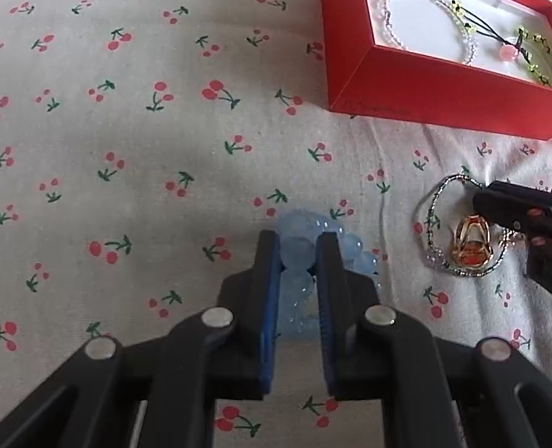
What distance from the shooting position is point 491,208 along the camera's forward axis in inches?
7.32

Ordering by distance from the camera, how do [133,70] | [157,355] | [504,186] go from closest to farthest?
[157,355] < [133,70] < [504,186]

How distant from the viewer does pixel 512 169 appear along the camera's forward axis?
206 millimetres

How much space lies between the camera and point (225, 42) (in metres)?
0.182

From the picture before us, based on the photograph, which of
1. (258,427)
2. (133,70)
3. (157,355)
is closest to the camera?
(157,355)

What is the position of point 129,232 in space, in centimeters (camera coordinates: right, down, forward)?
(-6.2, 0.6, 15.5)

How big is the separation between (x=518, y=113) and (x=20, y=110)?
279 millimetres

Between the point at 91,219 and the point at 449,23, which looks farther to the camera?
the point at 449,23

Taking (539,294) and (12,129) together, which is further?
(539,294)

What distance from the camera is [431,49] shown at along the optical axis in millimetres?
174

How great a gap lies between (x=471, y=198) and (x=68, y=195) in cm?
20.8

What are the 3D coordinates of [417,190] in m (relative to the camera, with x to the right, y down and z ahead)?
(0.073, -0.016, 0.187)

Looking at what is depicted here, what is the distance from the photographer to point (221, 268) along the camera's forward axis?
0.161 metres

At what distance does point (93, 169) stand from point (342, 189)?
0.382ft

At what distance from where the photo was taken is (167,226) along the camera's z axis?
0.522 feet

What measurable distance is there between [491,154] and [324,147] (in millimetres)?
113

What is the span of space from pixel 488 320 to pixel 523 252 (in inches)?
2.07

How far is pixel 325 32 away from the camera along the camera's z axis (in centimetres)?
19.9

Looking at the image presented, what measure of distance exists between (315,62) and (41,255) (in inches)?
6.82

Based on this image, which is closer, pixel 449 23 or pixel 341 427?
pixel 341 427

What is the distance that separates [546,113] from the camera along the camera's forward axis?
184mm

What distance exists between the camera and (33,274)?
5.63 inches

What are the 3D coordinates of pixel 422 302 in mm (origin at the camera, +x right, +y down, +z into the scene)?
(70, 41, 174)
